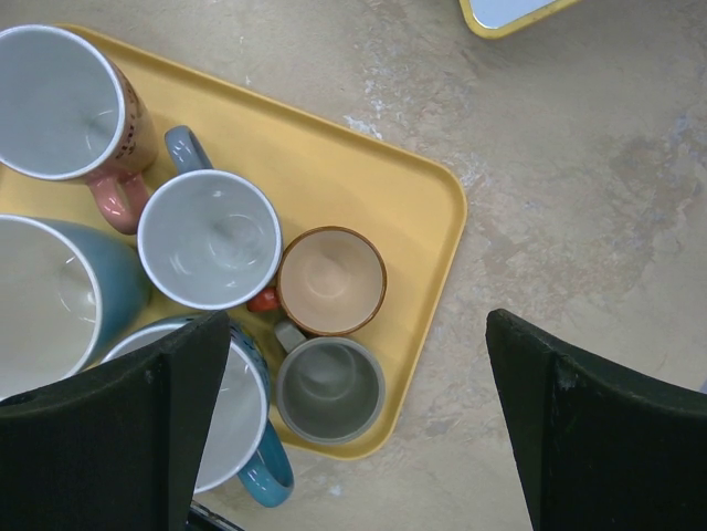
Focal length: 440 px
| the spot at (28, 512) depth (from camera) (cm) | 6 |
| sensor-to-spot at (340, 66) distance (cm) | 30 |
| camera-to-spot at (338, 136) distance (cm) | 30 |
